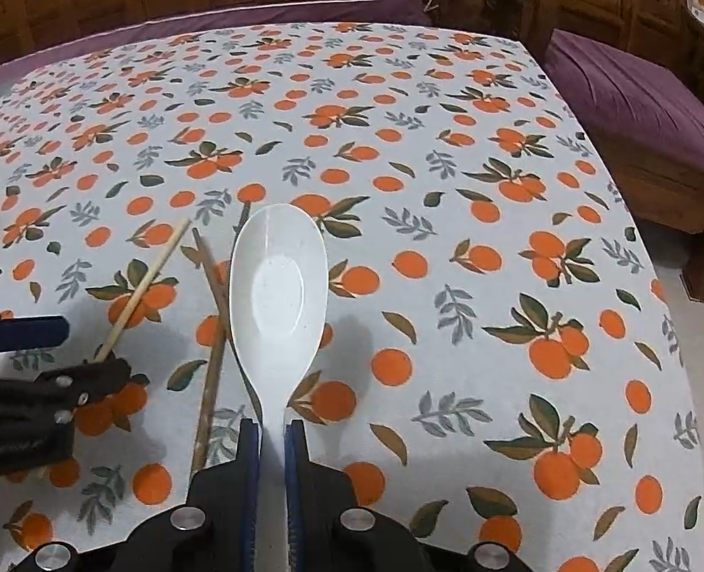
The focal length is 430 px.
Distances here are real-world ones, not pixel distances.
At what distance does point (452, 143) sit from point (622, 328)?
0.20 metres

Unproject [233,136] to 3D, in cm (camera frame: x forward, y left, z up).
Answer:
(35.1, 9.8, 13.2)

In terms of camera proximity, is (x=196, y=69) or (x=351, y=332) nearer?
(x=351, y=332)

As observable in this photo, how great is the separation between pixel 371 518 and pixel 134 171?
0.34 metres

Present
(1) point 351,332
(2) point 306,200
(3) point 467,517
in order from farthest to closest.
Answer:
1. (2) point 306,200
2. (1) point 351,332
3. (3) point 467,517

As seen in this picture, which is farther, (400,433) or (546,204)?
(546,204)

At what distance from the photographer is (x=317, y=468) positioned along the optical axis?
0.10 meters

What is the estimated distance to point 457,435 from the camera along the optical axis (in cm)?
19.5

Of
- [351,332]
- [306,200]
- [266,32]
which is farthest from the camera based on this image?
[266,32]

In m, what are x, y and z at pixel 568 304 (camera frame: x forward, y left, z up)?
(0.245, -0.136, -0.008)

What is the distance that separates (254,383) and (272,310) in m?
0.03

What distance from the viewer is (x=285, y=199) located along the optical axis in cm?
29.5

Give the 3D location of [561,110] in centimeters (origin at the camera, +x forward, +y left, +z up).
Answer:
(40.7, -23.5, 19.2)

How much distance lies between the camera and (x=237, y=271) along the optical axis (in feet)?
0.49

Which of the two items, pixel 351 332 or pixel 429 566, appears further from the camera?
pixel 351 332

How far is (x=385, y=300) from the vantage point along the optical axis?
24.3 cm

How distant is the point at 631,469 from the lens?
0.18 metres

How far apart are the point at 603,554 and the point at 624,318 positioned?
14.4 cm

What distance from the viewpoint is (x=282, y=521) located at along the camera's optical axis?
107mm

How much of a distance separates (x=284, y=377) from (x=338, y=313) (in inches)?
4.15

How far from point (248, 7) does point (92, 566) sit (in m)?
1.26

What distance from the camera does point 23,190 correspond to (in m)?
0.32

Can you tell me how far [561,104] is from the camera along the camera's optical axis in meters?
0.42
